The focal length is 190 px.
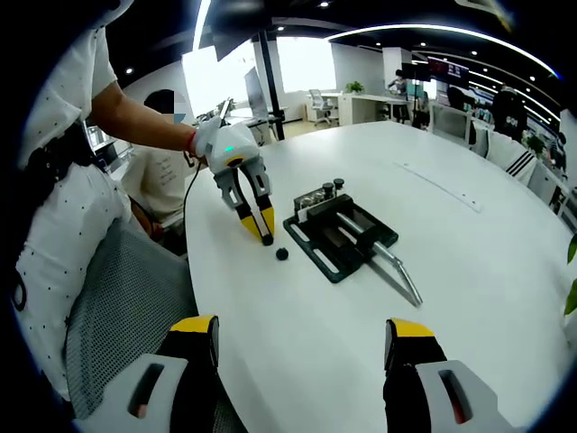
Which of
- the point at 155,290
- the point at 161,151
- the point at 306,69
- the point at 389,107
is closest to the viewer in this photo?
the point at 155,290

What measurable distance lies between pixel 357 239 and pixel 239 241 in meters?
0.200

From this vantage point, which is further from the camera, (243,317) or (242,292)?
(242,292)

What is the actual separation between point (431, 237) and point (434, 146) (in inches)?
23.68

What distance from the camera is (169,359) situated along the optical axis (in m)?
0.073

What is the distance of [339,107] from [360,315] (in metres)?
4.410

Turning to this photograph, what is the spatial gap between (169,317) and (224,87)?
15.079 feet

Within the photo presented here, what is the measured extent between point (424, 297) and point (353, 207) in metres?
0.205

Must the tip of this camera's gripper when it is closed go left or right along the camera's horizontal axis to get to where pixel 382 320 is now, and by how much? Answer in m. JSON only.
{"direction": "right", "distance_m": 0.099}

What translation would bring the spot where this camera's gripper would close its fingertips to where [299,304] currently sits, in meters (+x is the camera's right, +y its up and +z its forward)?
(-0.001, -0.035, 0.104)

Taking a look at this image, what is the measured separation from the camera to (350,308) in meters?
0.215

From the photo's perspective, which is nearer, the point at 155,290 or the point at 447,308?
the point at 447,308

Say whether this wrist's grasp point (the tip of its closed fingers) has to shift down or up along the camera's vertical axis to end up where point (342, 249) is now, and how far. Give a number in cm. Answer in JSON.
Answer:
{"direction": "up", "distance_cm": 3.3}

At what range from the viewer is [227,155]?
225 mm

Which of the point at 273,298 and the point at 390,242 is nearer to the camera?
the point at 273,298

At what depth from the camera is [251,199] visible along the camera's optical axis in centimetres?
42.8

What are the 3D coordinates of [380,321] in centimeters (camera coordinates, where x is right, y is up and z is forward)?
(10.0, -11.2, 19.5)

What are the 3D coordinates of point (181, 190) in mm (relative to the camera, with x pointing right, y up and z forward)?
(-579, 190, 820)

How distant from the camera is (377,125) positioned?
2.785 feet

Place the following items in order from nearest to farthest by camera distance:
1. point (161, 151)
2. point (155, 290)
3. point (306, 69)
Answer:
point (155, 290) → point (161, 151) → point (306, 69)

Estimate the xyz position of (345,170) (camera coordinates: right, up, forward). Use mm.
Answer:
(129, 156, 481)

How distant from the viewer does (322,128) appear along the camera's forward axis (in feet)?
12.465

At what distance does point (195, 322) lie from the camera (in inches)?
4.73

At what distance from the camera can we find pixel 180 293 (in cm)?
25.6

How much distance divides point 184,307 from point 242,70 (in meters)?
4.717

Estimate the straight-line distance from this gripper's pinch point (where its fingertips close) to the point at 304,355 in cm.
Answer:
9.7

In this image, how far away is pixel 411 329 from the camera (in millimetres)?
110
